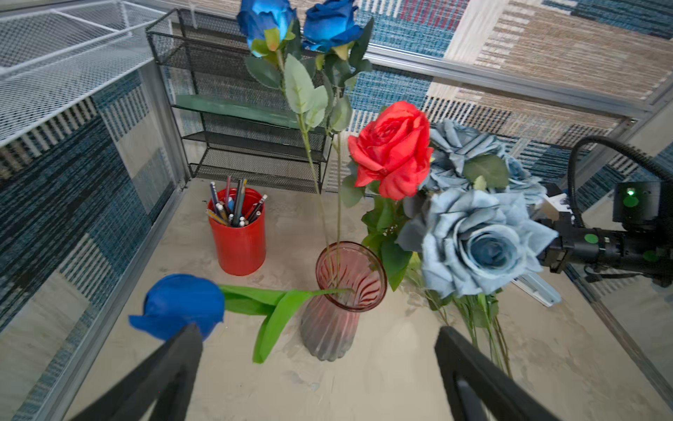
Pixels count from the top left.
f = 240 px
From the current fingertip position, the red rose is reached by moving 0.062 meters to the right, 0.028 meters up and 0.159 meters forward.
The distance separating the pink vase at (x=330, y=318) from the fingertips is 0.260 meters.
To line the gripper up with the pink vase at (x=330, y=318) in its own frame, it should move 0.007 meters to the right and 0.198 meters down.
